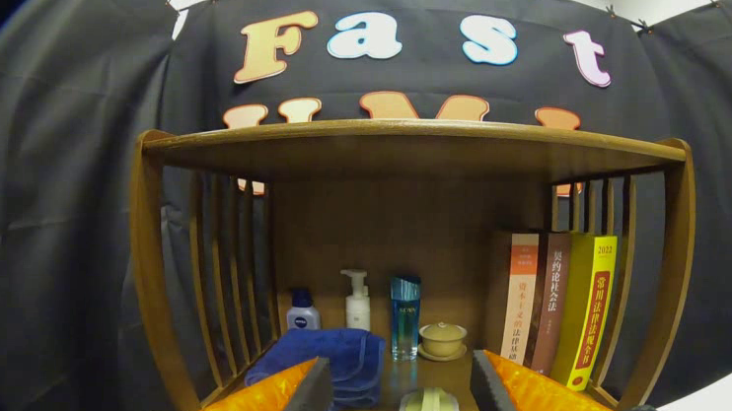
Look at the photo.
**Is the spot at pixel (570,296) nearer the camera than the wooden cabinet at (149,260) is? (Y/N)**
N.

